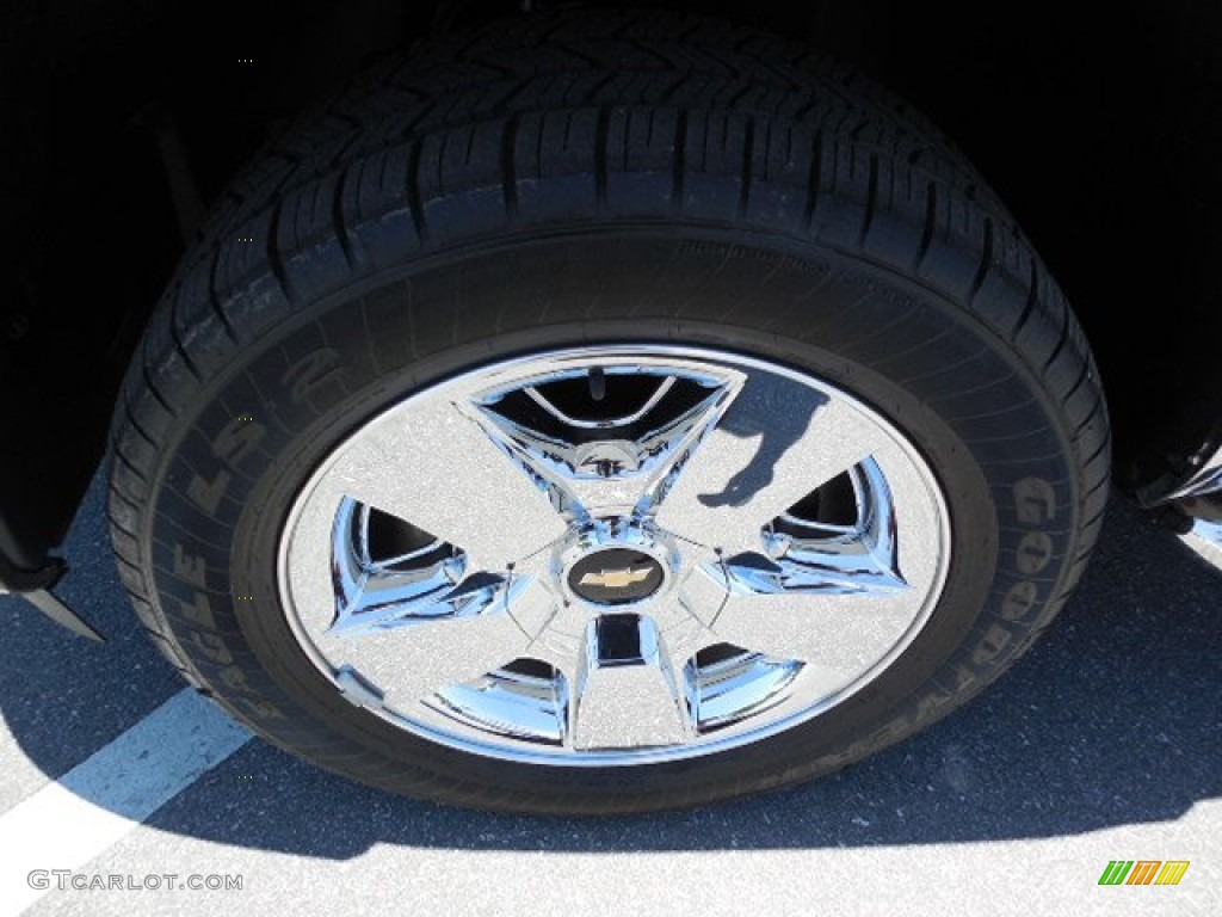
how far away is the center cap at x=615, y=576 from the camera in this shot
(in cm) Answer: Estimated at 146.0 cm.
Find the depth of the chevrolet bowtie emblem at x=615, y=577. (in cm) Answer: Around 146.2 cm.
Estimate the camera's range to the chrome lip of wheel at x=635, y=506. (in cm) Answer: The depth is 142.0 cm.
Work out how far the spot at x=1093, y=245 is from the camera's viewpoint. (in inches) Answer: It's 59.6 in away.
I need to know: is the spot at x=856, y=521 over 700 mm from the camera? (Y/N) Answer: Y
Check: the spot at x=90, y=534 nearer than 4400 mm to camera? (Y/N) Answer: Y
